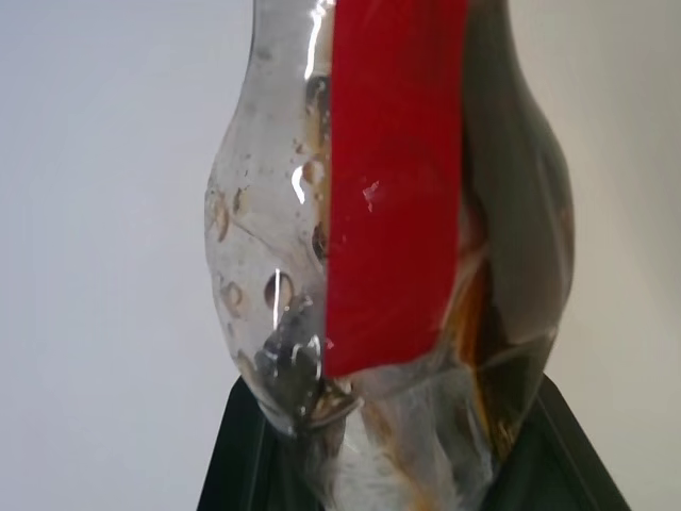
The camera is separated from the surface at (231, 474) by 2.4 in.
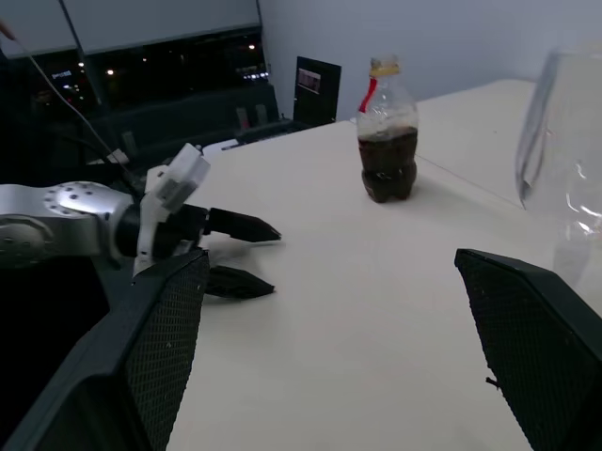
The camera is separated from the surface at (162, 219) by 12.2 in.
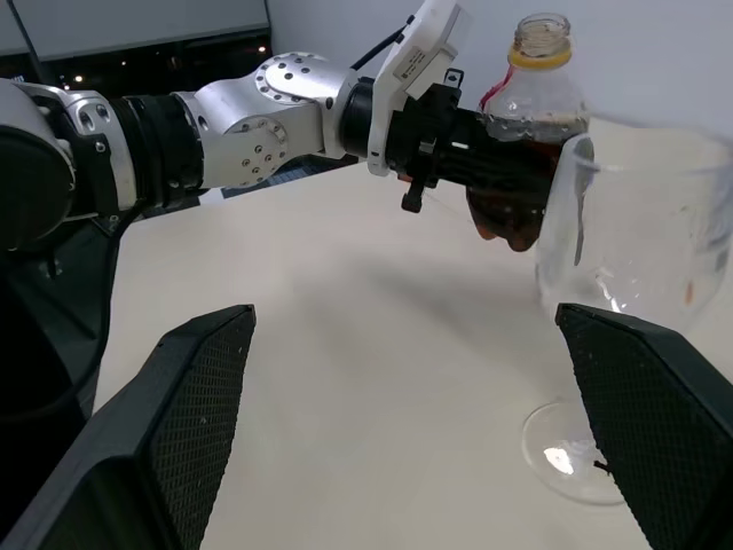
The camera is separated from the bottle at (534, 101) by 9.9 in.
